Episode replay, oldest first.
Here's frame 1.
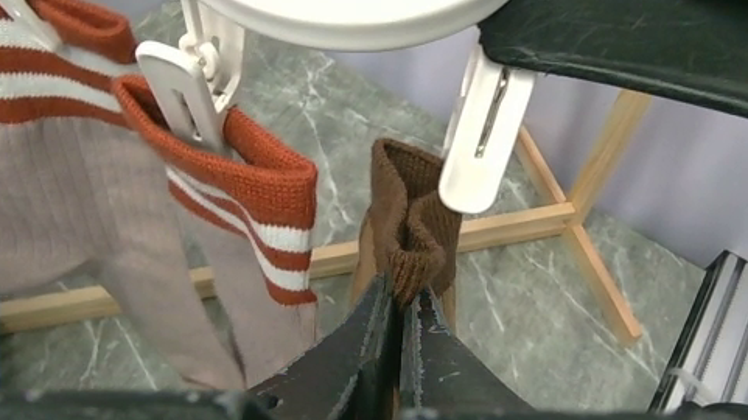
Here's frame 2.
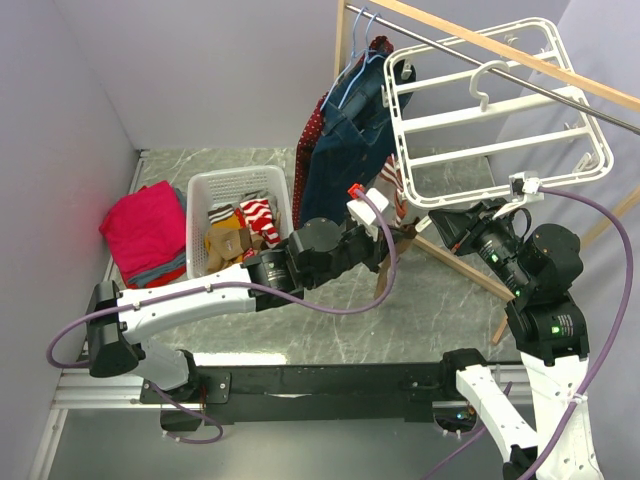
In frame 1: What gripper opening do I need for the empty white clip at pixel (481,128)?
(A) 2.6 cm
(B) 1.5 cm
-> (B)
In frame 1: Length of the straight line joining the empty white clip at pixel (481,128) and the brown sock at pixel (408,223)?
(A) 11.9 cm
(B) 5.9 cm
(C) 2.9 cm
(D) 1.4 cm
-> (C)
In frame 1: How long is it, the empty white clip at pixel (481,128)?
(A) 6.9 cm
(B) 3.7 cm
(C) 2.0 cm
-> (B)
